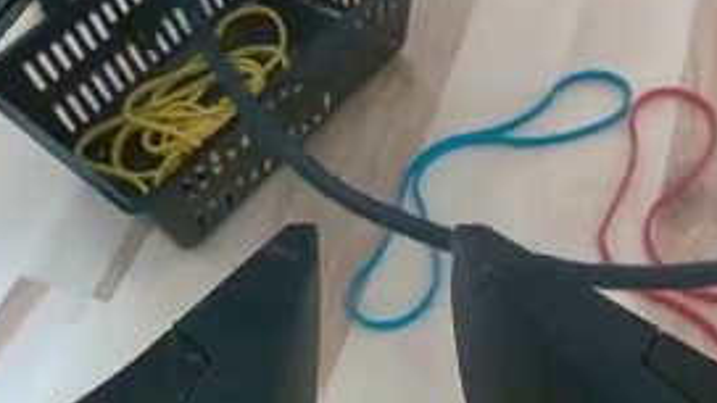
Is the spot at pixel 602,59 or is the spot at pixel 370,359 the farther one from the camera? -> spot at pixel 602,59
For this image, determine the depth of the spot at pixel 112,367. Report lengths in mm. Digits only. -> 298
Is it more than 570 millimeters from the camera to the spot at pixel 686,330? Return a boolean. -> false
Say the depth of the spot at pixel 644,43. Report lengths in mm. Digits only. -> 342
Looking at this photo, what's the depth of the spot at pixel 452,169 (mm)? Digits only. -> 322
Along the viewing direction, how far away is the spot at pixel 523,51 (mm)? Digits only. -> 350
